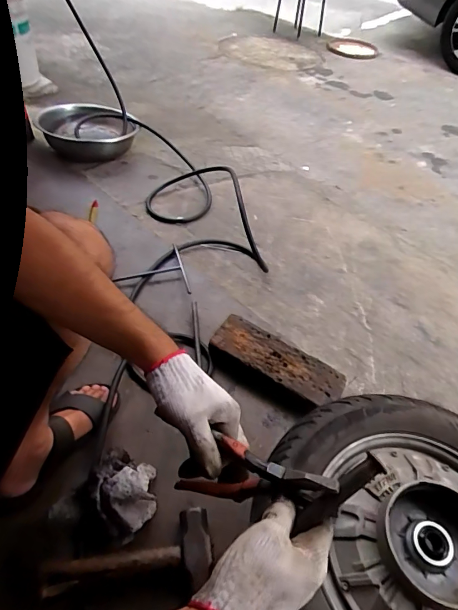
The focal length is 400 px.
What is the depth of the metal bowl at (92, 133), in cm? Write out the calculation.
Opposite edges: (36, 127), (138, 128)
True span ≈ 36.7 cm
Span in the image = sqrt((138 - 36)^2 + (128 - 127)^2) = 102 px
Depth = focal length * true span / span in the image = 400 * 36.7 / 102 = 143.9 cm
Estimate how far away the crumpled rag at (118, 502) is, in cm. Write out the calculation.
Opposite edges: (122, 449), (122, 545)
True span ≈ 15.8 cm
Span in the image = 545 - 449 = 96 px
Depth = focal length * true span / span in the image = 400 * 15.8 / 96 = 65.8 cm
